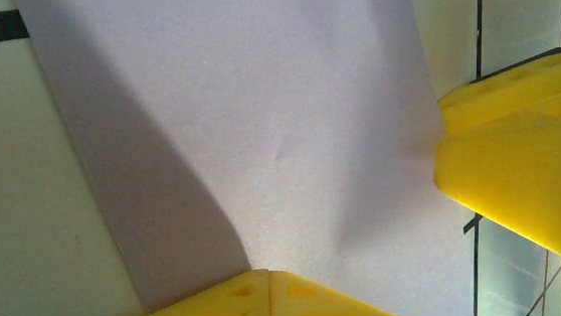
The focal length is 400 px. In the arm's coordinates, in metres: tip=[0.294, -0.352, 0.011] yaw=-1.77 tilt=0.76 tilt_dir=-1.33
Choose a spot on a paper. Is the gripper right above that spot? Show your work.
Paper: at (240, 53)
Going straight down, the gripper lands at: (258, 287)
Error right in the image ≈ -0.005 m
Error up in the image ≈ 0.055 m
Image right, in the arm's axes = (cos(yaw), sin(yaw)) = (cos(-1.77), sin(-1.77)) = (-0.198, -0.980)
Image up, in the arm's axes = (-sin(yaw), cos(yaw)) = (0.980, -0.198)
Move = error right * image right + error up * image up = -0.005 * (-0.198, -0.980) + 0.055 * (0.980, -0.198) = (0.055, -0.006) m
New position = tip + move = (0.294, -0.352) + (0.055, -0.006) = (0.349, -0.358) m
Length of the move = sqrt(0.055^2 + (-0.006)^2) = 0.055 m
Lined up (within 0.02 m)? 0.055 >= 0.02, so no
